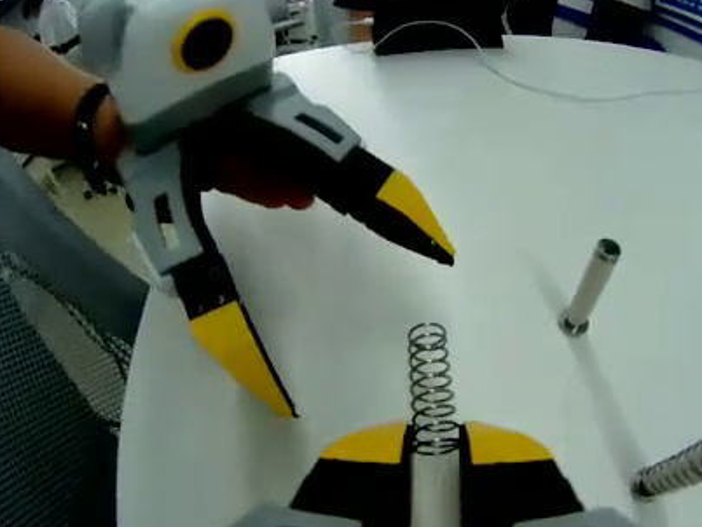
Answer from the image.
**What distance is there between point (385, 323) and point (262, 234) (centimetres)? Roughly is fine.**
12cm

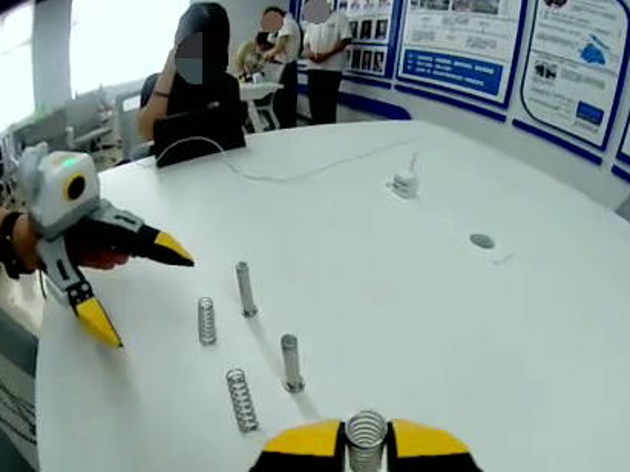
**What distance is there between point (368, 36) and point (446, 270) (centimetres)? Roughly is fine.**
334cm

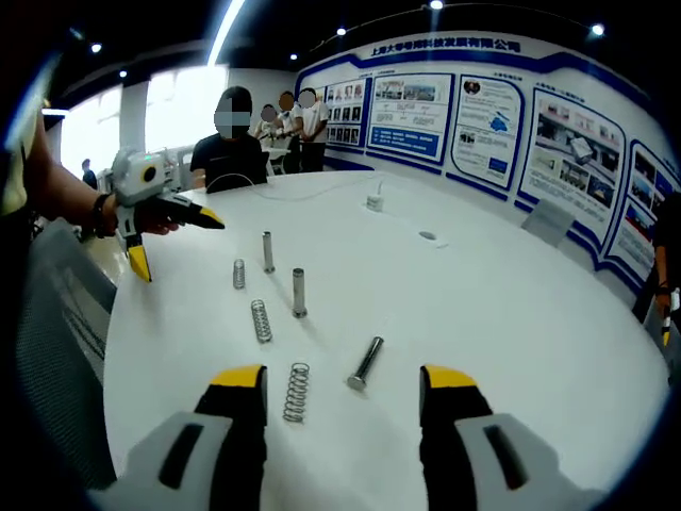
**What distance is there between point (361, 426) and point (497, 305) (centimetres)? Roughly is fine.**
27cm

